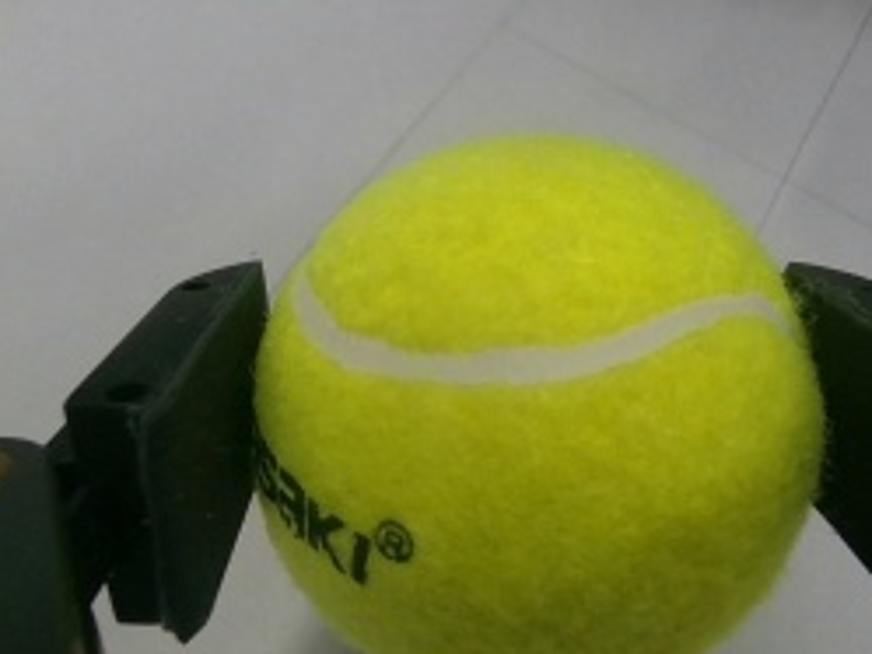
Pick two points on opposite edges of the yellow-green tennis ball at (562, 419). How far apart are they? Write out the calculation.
Actual span ≈ 6.7 cm
Edges: (257, 419), (821, 419)
Apparent span = 821 − 257 = 564 px
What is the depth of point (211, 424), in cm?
8.9
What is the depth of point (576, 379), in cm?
7.7
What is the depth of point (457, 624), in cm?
8.1
